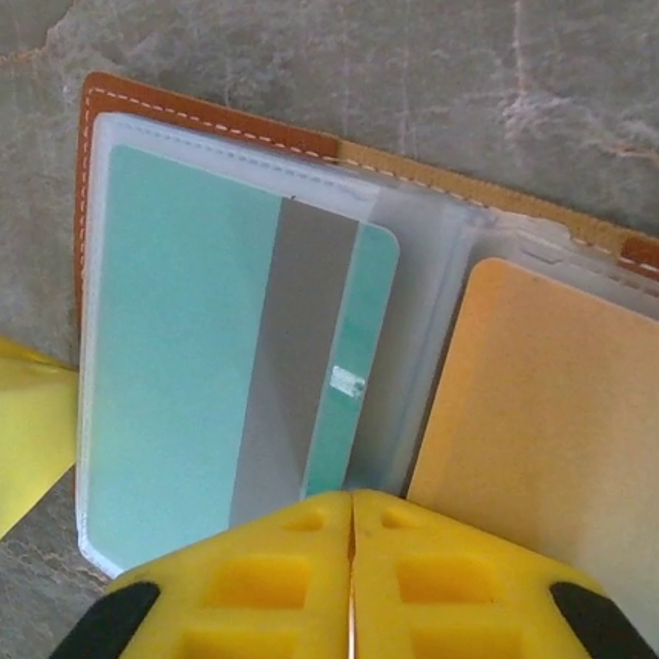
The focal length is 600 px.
Would the NumPy slice img[:, :img.shape[1] // 2] include the teal card at 224,362?
Yes

If the teal card at 224,362 is pushed straight away from the orange card at 590,439, which way does the teal card at 224,362 slide in the image, left or right?
Left

